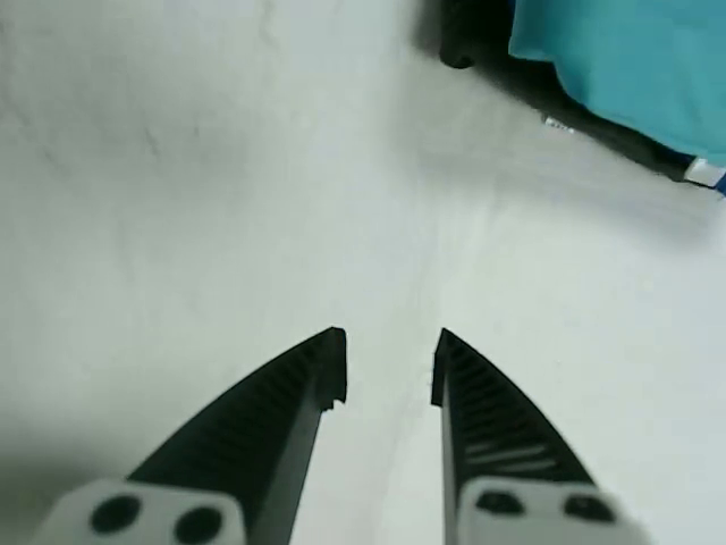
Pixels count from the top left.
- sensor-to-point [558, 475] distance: 8.4 centimeters
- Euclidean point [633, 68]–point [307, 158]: 12.3 centimeters
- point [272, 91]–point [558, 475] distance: 18.1 centimeters
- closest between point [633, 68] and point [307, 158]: point [633, 68]
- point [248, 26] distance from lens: 20.6 centimeters
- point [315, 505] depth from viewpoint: 23.3 centimeters
